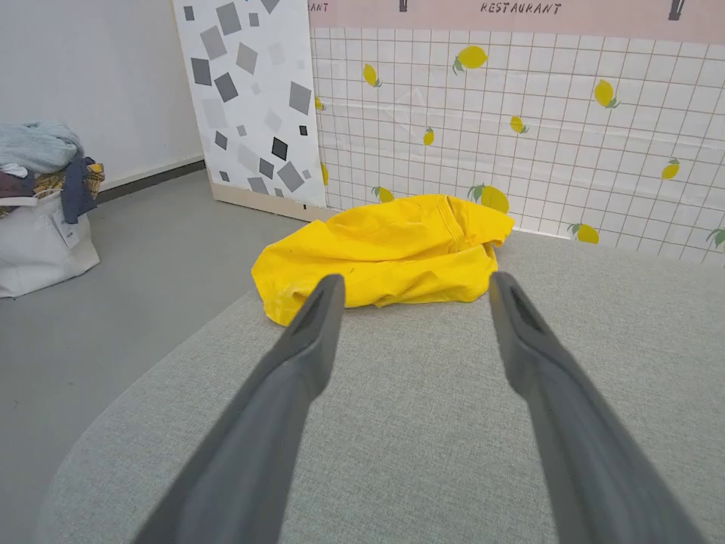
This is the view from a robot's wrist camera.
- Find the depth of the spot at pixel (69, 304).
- 1.010 meters
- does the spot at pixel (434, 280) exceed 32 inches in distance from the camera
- no
